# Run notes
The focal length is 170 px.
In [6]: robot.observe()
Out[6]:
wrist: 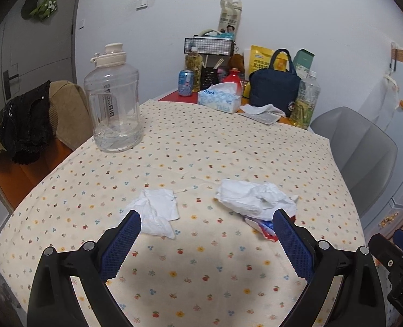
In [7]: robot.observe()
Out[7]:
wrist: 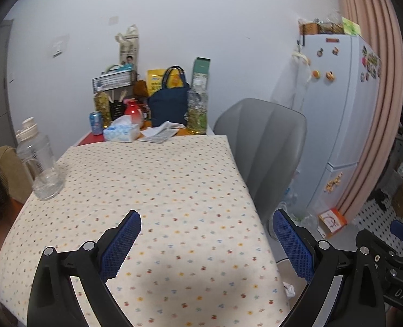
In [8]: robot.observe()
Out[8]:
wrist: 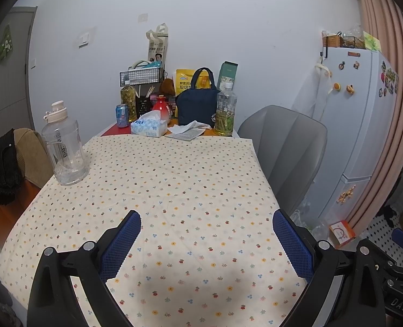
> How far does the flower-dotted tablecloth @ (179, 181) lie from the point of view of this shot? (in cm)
42.6 centimetres
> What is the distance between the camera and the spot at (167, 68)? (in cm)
93.1 centimetres
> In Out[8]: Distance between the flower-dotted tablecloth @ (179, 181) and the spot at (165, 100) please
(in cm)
70.5 centimetres
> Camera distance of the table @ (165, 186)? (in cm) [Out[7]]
40.9 centimetres
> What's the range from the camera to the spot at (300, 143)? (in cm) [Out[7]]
53.8 centimetres
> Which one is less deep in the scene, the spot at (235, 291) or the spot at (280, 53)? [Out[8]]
The spot at (235, 291)
